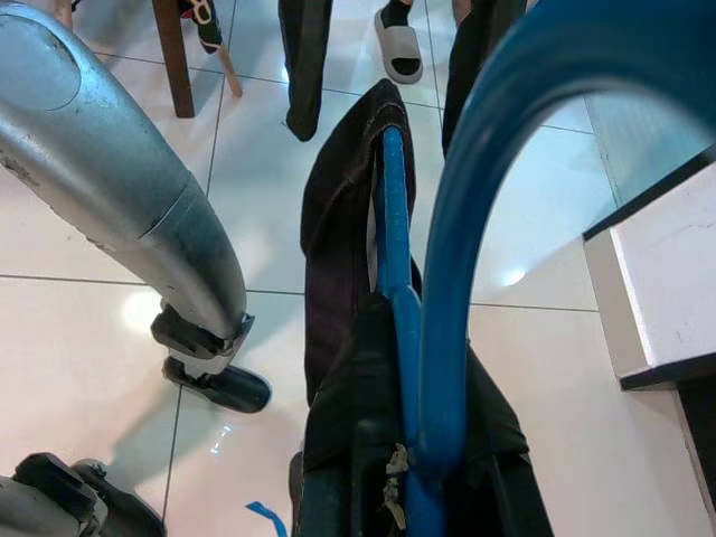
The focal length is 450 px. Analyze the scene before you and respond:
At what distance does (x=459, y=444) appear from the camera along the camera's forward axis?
0.198 feet

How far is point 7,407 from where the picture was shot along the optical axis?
65.1 centimetres

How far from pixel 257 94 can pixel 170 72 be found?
0.582 ft

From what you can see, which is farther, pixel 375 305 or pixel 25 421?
pixel 25 421

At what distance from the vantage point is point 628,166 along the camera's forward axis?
42.39 inches

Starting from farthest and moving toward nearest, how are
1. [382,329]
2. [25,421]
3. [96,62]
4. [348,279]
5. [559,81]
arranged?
1. [25,421]
2. [96,62]
3. [348,279]
4. [382,329]
5. [559,81]

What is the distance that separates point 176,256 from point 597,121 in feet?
3.716

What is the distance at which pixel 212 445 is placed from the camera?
2.236ft

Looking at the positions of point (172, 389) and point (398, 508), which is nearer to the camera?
point (398, 508)

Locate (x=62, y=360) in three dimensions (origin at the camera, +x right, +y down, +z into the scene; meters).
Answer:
(-0.454, 0.155, 0.684)

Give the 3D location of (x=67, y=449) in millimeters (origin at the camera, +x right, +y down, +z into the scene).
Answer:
(-423, 276, 648)

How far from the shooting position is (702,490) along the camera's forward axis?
835 millimetres

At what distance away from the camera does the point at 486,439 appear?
6.1 cm

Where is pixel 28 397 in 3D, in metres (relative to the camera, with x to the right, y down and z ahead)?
(-0.489, 0.205, 0.661)

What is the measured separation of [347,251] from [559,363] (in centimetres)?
83.0

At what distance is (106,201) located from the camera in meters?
0.278

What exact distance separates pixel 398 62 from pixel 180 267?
951 millimetres

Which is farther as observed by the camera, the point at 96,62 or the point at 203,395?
the point at 203,395

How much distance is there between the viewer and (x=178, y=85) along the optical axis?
0.867m

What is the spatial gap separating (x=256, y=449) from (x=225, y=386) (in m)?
0.111

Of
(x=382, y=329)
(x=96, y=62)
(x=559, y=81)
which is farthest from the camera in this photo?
(x=96, y=62)

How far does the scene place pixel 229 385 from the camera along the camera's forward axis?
26.84 inches

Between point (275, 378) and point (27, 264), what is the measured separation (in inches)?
18.01
